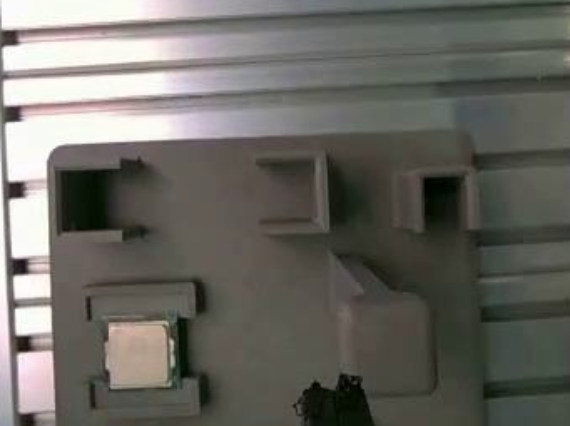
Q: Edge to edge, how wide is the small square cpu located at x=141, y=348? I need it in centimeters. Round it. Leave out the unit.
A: 3
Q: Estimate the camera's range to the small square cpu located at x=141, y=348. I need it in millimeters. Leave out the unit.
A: 322
